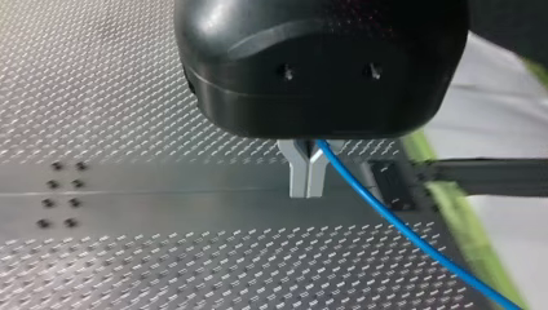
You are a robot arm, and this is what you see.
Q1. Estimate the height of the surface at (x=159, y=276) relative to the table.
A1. 0.0 centimeters

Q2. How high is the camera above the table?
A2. 44.3 centimeters

